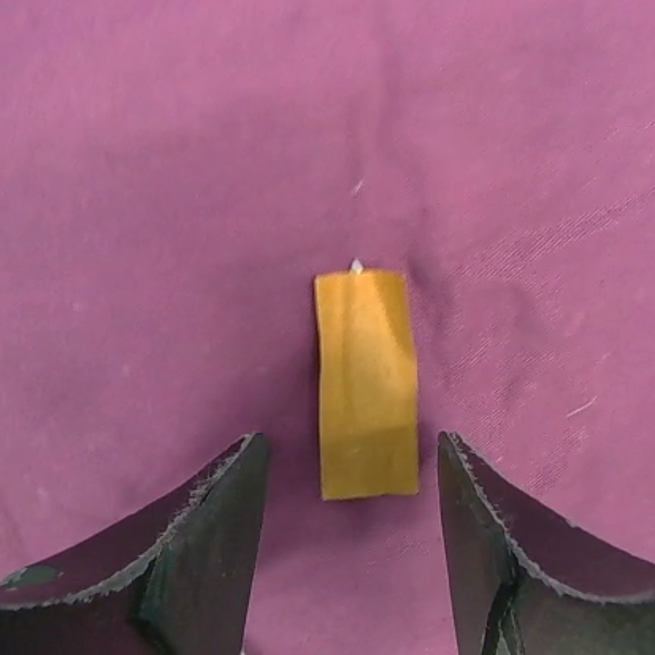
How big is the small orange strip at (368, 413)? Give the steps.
Real size ~ 5.6 cm
Edge pixels: (363, 270), (371, 495)
Size in pixels = sqrt((371 - 363)**2 + (495 - 270)**2) = 225 px
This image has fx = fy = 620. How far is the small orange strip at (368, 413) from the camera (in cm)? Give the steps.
Distance from the camera = focal length * real size / size in pixels = 620 * 5.6 / 225 = 15.4 cm
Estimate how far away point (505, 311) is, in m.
0.154
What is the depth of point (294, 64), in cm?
13.3
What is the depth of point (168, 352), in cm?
14.2
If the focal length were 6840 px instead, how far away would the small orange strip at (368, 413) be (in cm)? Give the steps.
Distance from the camera = focal length * real size / size in pixels = 6840 * 5.6 / 225 = 170.2 cm
